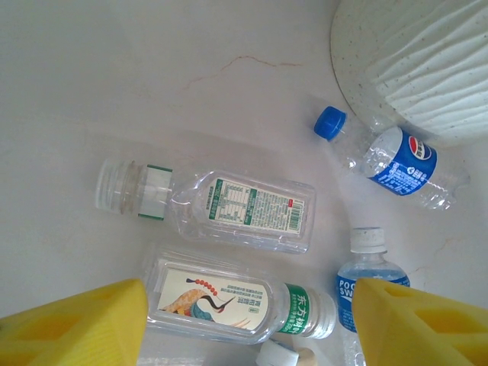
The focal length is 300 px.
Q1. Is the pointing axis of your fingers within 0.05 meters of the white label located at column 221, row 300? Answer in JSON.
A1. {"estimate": false}

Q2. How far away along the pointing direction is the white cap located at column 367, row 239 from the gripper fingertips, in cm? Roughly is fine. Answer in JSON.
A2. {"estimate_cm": 15}

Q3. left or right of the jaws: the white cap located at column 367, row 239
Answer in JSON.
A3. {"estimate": "right"}

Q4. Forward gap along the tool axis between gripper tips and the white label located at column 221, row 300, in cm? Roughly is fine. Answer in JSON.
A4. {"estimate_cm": 8}

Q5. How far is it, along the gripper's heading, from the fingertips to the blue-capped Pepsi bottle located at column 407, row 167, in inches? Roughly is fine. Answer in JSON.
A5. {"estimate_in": 7}

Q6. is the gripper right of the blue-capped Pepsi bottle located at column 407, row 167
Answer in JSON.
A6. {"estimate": false}

